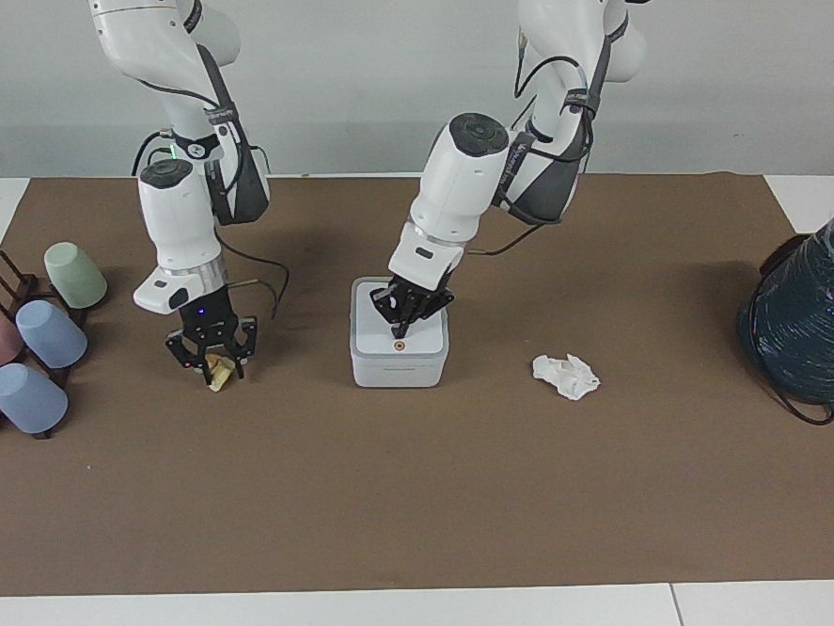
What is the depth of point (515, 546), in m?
0.817
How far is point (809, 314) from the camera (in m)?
0.863
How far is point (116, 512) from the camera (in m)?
0.832
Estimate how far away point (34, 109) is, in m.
1.809
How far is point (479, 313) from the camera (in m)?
1.046
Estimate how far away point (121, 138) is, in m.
1.912
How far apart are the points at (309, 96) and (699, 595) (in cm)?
159.4
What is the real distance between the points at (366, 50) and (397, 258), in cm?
120.6
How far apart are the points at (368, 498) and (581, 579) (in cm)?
31.3
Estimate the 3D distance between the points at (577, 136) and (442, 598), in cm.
62.8
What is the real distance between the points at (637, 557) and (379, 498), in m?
0.370
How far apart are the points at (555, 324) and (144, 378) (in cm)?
71.4
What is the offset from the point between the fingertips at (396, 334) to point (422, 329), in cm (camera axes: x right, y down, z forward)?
4.0, -0.9, -0.2
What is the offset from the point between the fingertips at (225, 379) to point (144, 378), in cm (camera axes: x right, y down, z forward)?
-13.8, 0.1, 1.7
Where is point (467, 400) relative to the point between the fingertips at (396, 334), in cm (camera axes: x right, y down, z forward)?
11.9, 11.3, 6.5
